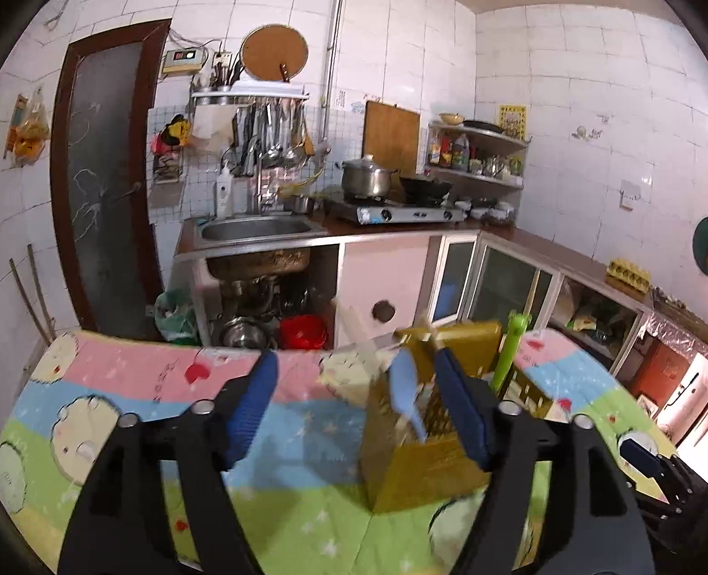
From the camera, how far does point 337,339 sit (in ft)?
4.29

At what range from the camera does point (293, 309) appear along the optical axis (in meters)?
1.47

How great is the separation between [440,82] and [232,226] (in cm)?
178.7

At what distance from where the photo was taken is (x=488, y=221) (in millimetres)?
1725

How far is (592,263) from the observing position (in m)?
1.22

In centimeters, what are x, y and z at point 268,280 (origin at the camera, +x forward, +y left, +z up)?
(130.5, 41.2, 3.5)

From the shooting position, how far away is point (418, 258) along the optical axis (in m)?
1.41

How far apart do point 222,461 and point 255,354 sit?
36.1 cm

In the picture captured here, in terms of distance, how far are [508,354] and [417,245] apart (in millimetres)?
1179

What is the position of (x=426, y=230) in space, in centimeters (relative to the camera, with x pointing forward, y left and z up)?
(128.6, -34.8, 27.3)

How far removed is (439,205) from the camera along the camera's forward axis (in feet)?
4.85

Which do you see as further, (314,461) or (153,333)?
(153,333)

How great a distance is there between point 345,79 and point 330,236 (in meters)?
1.04

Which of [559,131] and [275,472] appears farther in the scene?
[559,131]

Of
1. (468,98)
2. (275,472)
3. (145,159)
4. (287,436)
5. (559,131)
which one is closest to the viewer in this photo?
(275,472)

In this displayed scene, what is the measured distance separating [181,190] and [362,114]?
1110 mm

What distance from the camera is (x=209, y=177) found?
118.6cm

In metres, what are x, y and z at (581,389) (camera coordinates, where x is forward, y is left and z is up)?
(0.329, -0.382, -0.175)

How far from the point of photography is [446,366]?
103 mm

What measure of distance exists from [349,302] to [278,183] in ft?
2.35

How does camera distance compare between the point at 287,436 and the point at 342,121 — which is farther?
the point at 342,121

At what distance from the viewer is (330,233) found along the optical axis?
3.519 ft

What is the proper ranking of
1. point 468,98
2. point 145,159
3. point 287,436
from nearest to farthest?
point 287,436, point 145,159, point 468,98
